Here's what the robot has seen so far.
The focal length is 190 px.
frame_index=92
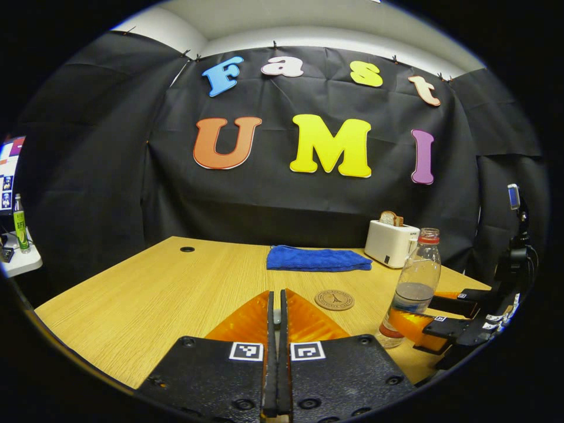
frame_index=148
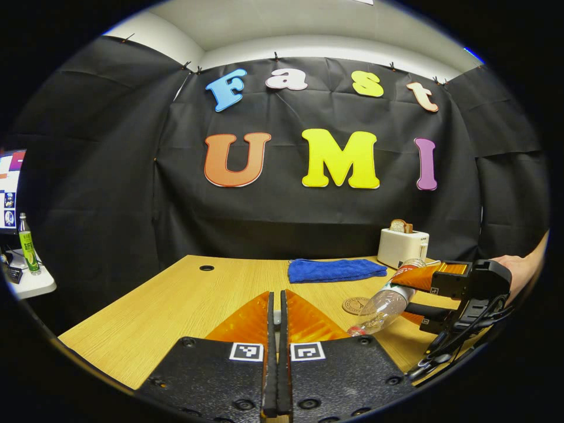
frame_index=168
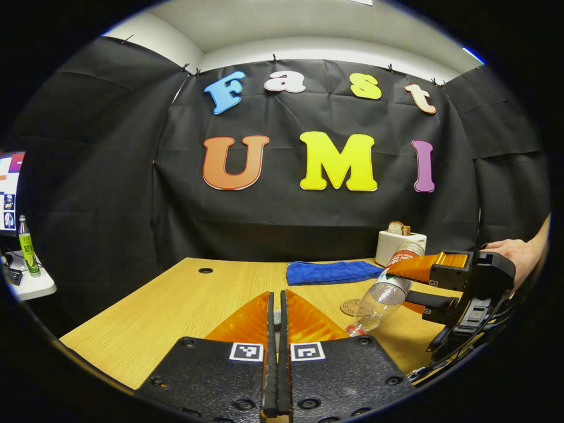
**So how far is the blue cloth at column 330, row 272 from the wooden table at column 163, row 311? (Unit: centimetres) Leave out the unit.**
49.6

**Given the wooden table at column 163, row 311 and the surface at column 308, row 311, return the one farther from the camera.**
wooden table at column 163, row 311

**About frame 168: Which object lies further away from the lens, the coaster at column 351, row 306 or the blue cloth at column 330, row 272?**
blue cloth

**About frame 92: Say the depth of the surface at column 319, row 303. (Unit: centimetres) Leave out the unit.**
33.3

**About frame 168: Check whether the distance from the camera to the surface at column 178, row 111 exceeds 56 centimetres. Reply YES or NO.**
YES.

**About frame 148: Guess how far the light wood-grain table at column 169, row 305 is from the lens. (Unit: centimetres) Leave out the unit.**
29.9

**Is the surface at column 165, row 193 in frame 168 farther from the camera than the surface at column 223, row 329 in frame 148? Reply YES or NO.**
YES.

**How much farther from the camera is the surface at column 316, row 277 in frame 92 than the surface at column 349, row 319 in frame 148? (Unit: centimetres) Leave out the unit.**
16.2

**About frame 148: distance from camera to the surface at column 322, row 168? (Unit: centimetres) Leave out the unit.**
70.9

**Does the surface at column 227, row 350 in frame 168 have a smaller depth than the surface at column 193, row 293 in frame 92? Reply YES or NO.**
YES.

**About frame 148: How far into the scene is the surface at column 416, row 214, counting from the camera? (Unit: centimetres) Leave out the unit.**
68.4

